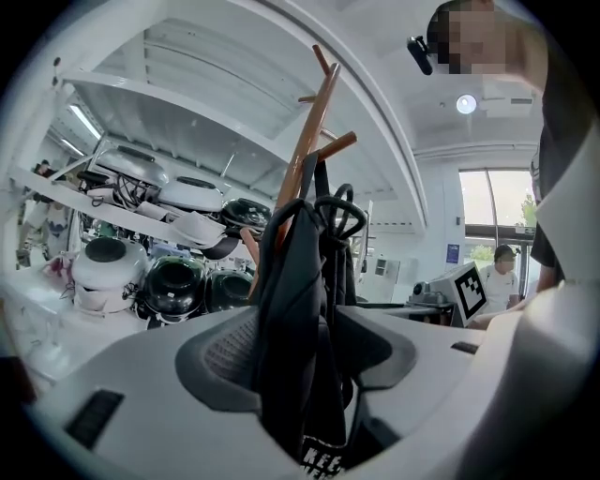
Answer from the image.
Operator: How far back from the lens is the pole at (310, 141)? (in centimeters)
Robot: 21.7 centimeters
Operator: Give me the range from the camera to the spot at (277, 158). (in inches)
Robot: 22.6 inches
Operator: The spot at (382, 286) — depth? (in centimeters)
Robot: 333.5 centimeters
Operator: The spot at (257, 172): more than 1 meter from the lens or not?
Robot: no
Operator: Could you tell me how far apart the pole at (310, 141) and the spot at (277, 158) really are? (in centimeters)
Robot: 41.8 centimeters
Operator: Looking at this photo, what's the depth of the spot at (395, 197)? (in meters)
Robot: 2.177 meters
